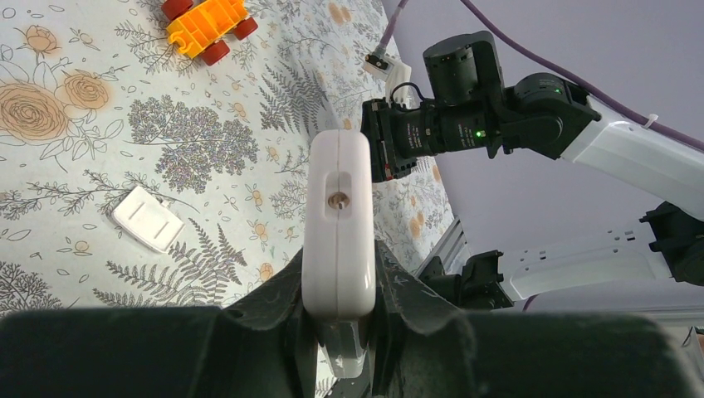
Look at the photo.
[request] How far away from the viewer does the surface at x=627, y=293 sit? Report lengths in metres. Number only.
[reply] 0.742
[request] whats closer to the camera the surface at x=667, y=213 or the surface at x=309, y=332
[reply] surface at x=309, y=332
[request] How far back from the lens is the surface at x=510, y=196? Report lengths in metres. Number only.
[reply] 0.821
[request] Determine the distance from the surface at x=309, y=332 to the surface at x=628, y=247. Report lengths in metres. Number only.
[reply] 0.482
